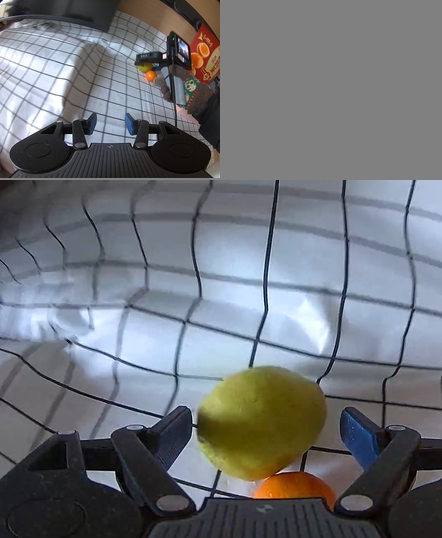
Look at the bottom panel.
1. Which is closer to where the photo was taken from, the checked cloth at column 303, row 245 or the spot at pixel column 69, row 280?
checked cloth at column 303, row 245
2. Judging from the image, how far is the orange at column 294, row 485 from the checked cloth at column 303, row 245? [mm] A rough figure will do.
133
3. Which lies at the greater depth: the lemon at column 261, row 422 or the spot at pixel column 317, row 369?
spot at pixel column 317, row 369
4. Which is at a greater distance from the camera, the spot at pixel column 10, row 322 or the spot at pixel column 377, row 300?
spot at pixel column 10, row 322
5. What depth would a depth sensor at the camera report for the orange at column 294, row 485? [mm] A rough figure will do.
134
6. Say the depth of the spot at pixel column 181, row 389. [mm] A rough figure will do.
217
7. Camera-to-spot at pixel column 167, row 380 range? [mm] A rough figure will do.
216
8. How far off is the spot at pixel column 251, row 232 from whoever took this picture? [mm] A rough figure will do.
177
